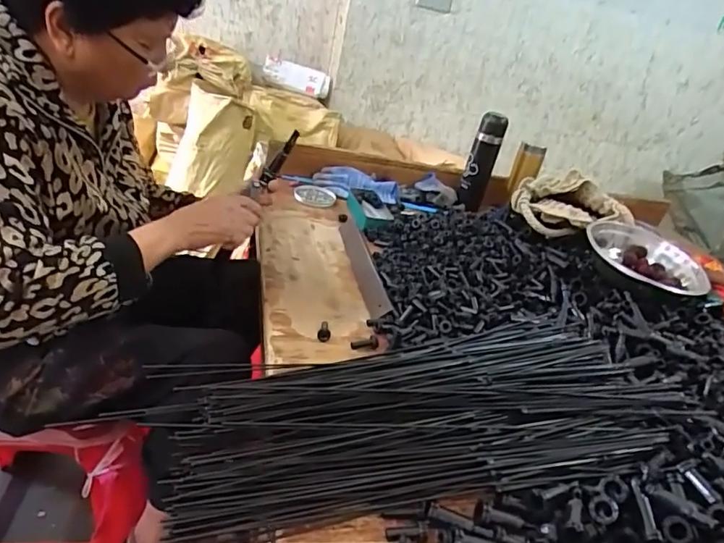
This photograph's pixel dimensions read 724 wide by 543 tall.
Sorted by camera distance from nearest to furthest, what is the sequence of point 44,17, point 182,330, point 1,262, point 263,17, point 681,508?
point 681,508
point 1,262
point 44,17
point 182,330
point 263,17

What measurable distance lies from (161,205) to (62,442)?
17.19 inches

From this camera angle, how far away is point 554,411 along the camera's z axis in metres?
0.601

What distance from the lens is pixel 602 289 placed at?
891mm

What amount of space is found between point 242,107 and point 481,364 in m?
1.636

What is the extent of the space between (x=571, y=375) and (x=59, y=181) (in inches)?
27.40

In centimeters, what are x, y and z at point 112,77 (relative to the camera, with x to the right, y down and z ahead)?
(-32.5, -25.3, 67.2)

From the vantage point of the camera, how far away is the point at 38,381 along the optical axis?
726 mm

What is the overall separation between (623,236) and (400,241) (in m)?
0.432

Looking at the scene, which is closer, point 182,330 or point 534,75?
point 182,330

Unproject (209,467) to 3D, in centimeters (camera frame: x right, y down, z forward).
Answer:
(-14.8, 19.0, 50.0)

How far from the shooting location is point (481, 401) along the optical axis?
1.945 feet

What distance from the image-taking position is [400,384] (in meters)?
0.586

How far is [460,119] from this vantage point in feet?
8.802

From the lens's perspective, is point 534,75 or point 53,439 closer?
point 53,439

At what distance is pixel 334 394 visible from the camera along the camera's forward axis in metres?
0.554

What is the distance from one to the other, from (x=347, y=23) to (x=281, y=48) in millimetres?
399

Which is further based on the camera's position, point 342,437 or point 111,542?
point 111,542

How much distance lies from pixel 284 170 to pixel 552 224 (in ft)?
1.972

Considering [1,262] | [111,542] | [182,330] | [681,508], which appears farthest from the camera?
[111,542]

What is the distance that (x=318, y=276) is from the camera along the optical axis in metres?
0.853

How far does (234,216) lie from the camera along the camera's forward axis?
733 mm

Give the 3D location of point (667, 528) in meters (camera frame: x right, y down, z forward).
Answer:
(0.285, 0.240, 0.477)
